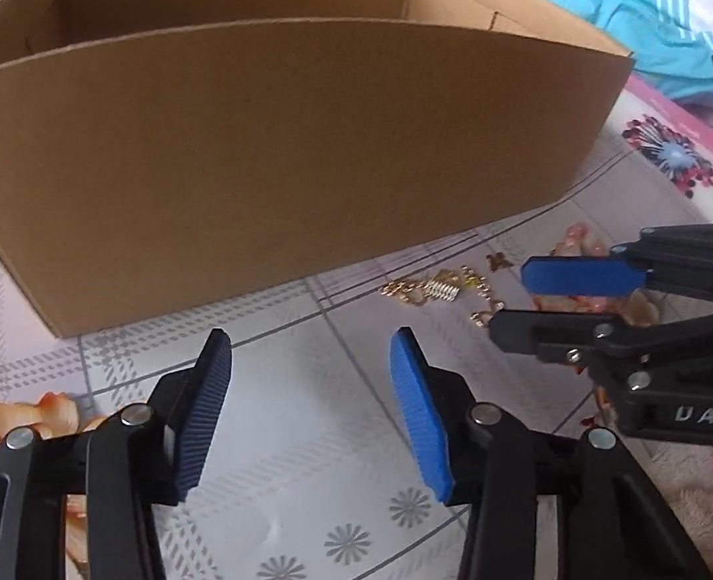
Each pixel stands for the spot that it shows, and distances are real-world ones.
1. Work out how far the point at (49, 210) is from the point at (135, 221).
Straight line: 26 millimetres.
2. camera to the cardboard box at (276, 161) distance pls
It's about 112 millimetres away.
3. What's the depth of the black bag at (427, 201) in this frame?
I can't find the black bag in this picture.
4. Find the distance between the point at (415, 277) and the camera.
Looks like 188 millimetres.
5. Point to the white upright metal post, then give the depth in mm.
I can't spot any white upright metal post.
